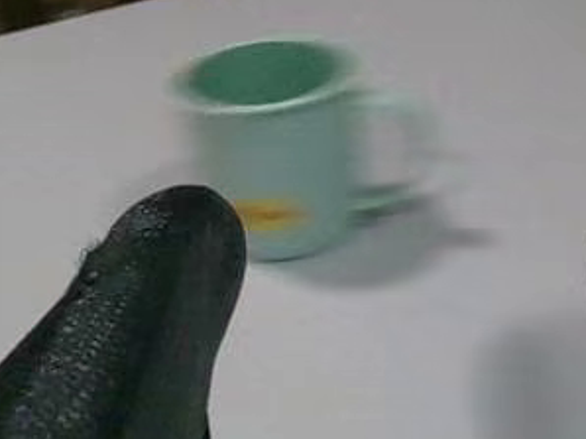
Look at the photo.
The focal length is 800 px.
Quick one: point (160, 312) nearer the lens than point (331, 247)? Yes.
What's the distance from my viewpoint to point (297, 284)? Approximately 13.4 in.
Is point (427, 172) nearer to the point the photo was taken from than point (109, 408)? No.
Report the point-to-point distance between point (331, 247) and point (419, 286). Approximately 1.8 in.
Depth reading at point (345, 189)? Approximately 13.2 in.
How far is point (419, 286) from me, looking through this camera? Approximately 13.0 in.
Tell me how far it is between point (297, 284) and point (345, 189). Approximately 1.8 in.
